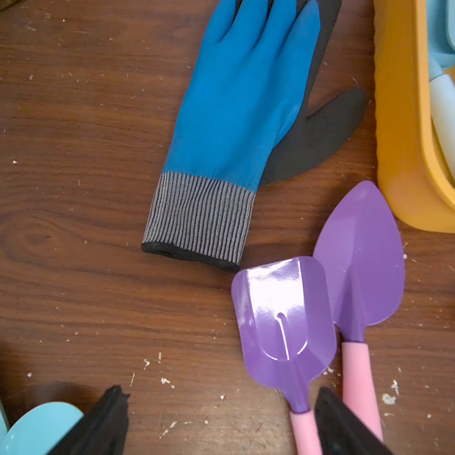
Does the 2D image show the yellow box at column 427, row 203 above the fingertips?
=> Yes.
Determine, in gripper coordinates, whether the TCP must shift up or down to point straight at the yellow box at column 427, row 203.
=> It's up.
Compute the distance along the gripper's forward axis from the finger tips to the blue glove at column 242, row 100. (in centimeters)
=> 16.6 centimeters along the approach axis.
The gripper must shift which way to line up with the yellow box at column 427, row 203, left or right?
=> right
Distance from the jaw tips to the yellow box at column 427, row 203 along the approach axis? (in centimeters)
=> Roughly 9.1 centimeters.
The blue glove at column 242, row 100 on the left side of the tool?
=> No
